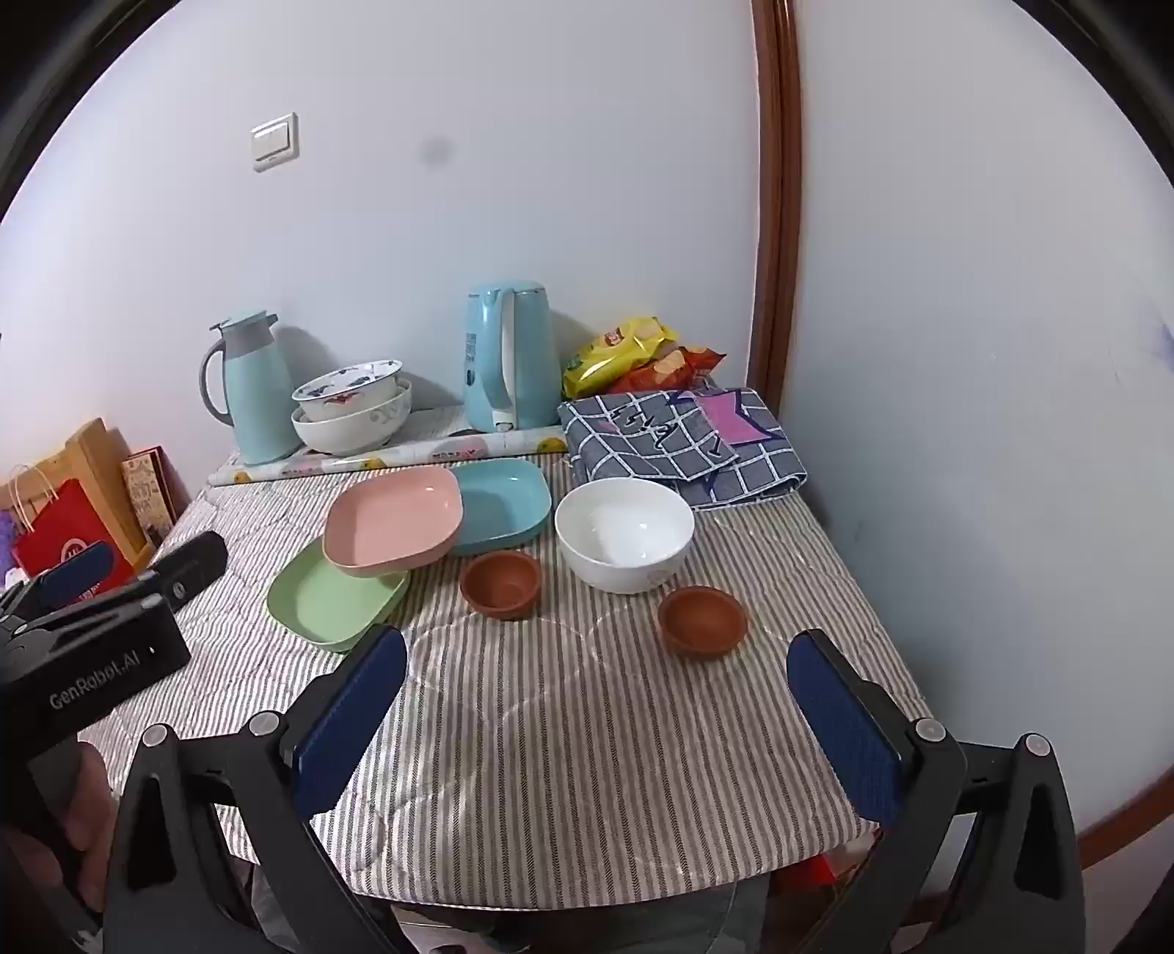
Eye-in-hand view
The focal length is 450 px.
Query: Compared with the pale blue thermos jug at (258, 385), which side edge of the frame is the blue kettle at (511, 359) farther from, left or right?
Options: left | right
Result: left
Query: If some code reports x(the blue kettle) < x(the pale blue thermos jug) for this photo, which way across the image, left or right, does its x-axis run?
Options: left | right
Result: left
